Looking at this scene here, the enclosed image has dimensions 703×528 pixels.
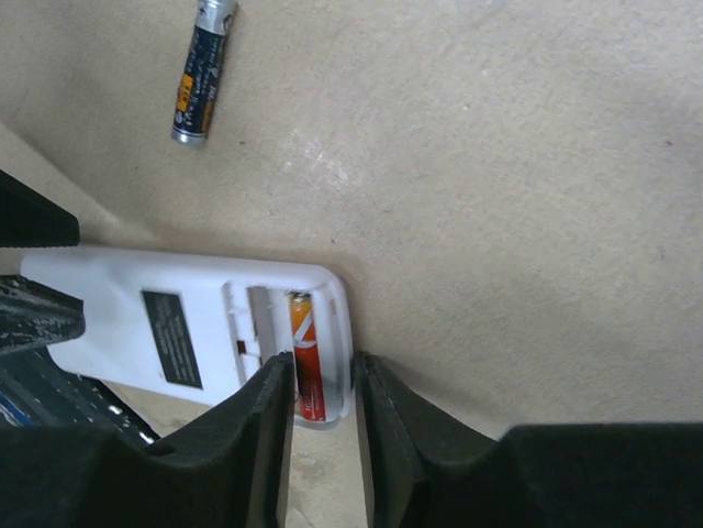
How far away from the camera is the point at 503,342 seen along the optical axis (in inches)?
5.26

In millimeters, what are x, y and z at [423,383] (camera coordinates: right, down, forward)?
(22, 37, 148)

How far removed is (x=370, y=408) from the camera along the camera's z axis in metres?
0.110

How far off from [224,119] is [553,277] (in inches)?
4.04

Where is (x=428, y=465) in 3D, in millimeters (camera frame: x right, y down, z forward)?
(8, 20, 48)

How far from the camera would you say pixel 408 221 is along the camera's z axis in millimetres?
132

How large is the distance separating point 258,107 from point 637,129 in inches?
3.76

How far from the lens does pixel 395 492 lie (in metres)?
0.071

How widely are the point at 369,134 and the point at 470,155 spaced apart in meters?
0.027

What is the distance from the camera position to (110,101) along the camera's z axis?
0.512 ft

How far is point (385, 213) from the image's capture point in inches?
5.27

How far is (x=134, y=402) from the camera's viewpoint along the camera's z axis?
0.210m

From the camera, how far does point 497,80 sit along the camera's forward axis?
112 mm

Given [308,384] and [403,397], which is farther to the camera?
[308,384]

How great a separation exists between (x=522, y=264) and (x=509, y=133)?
33mm

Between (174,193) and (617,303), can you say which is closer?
(617,303)

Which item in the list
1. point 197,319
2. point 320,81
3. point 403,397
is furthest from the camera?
point 197,319
